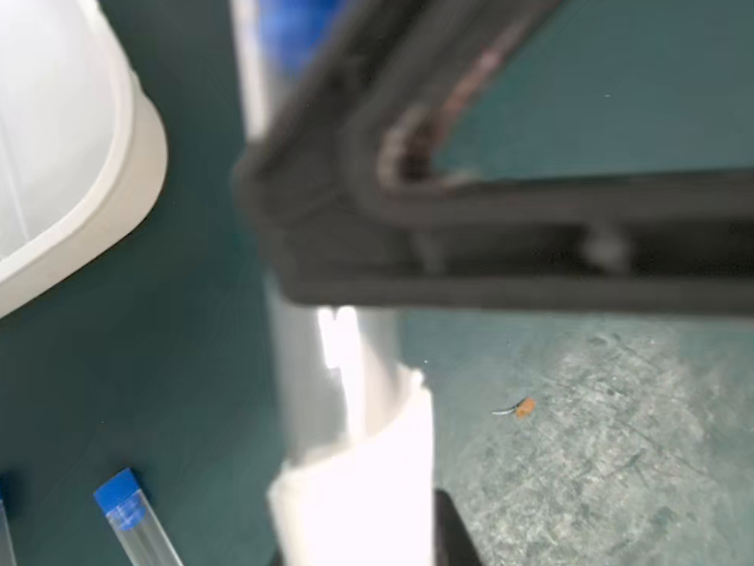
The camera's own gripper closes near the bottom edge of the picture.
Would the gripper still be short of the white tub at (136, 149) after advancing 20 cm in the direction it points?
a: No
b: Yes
a
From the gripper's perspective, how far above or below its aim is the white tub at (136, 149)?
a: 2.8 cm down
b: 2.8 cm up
b
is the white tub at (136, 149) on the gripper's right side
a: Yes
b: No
b
